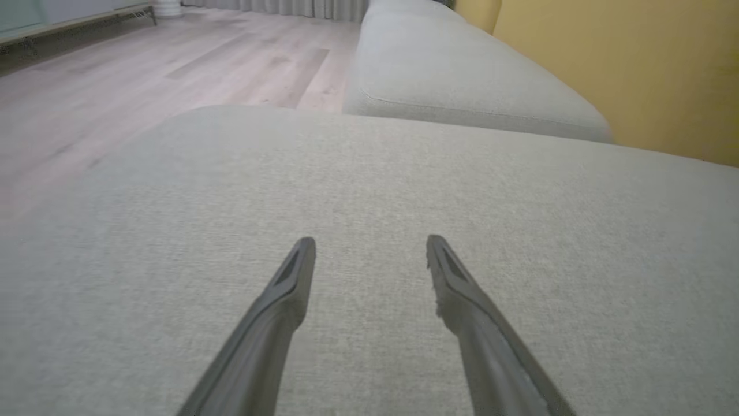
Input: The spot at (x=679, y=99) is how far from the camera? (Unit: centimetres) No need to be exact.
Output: 48 cm
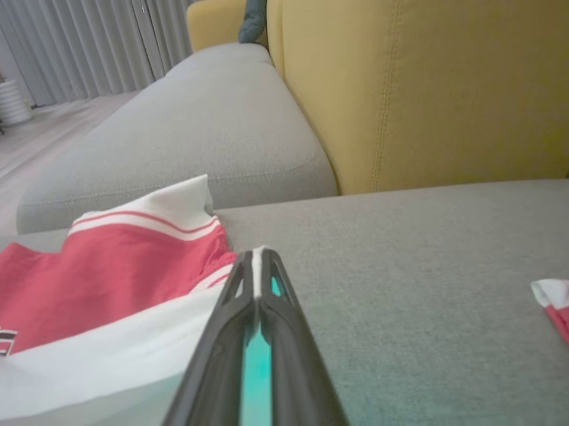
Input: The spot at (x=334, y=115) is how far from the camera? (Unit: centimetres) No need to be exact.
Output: 51 cm
